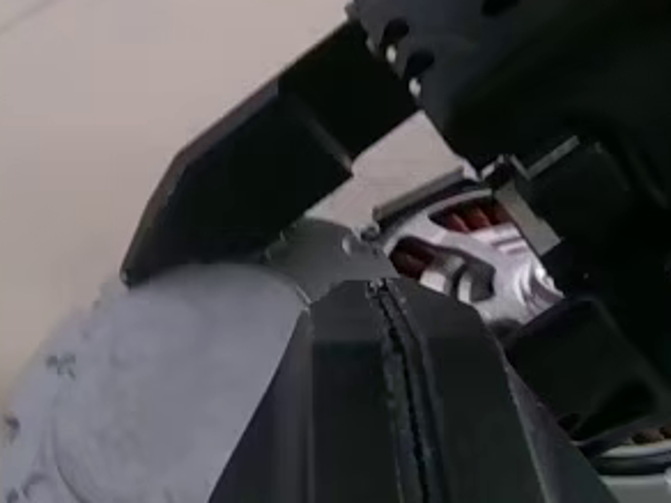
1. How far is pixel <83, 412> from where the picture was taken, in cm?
16.9 centimeters
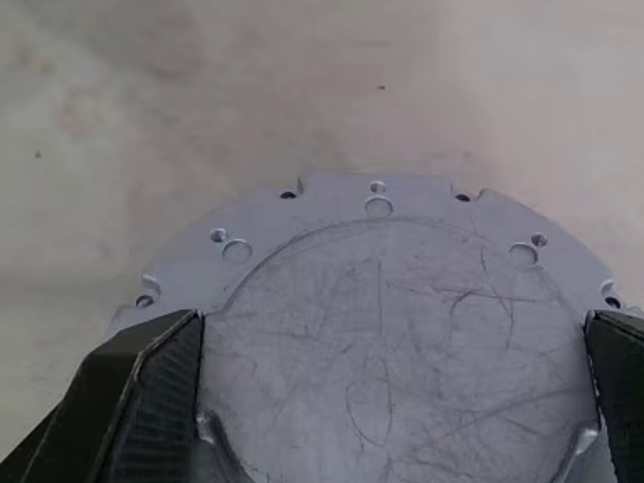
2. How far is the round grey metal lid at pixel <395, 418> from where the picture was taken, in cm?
8.8 centimeters
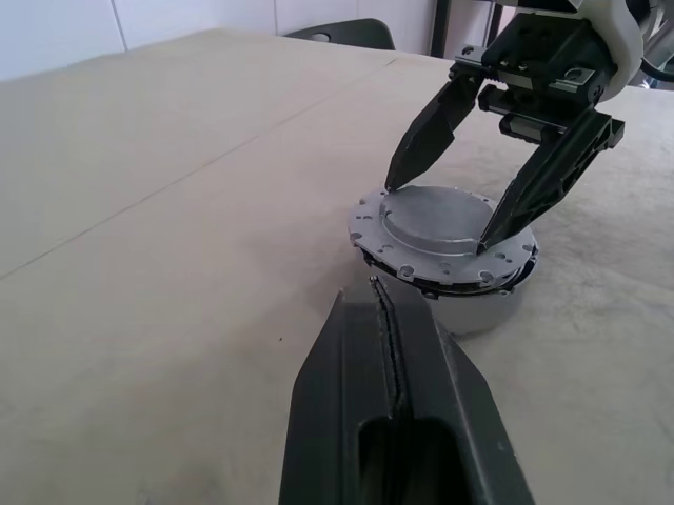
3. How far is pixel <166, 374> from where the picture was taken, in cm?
17.7 centimeters
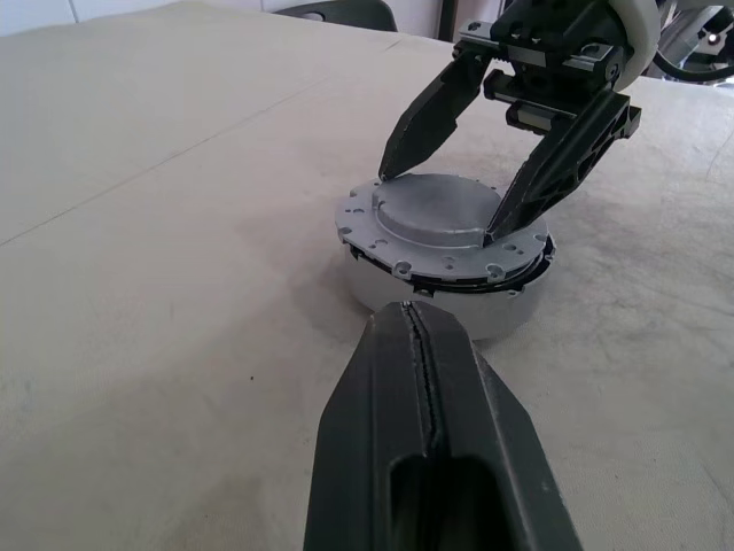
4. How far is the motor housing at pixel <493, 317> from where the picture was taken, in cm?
18.2 centimeters
